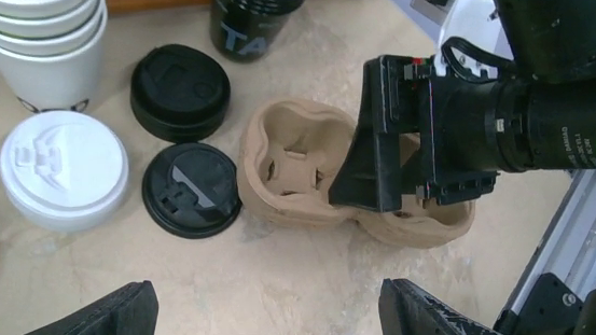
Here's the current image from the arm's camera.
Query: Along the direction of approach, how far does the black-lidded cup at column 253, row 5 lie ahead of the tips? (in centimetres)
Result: about 30.2 cm
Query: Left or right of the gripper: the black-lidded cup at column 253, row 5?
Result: left
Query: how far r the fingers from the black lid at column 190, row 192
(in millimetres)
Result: about 270 mm
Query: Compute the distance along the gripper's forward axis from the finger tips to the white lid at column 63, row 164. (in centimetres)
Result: about 17.9 cm
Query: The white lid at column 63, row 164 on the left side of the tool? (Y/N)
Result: Y
